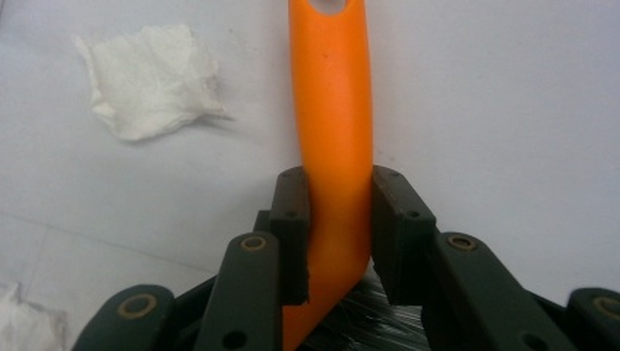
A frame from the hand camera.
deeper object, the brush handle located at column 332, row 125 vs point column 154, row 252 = point column 154, row 252
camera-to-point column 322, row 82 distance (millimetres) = 84
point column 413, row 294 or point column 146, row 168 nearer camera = point column 413, row 294
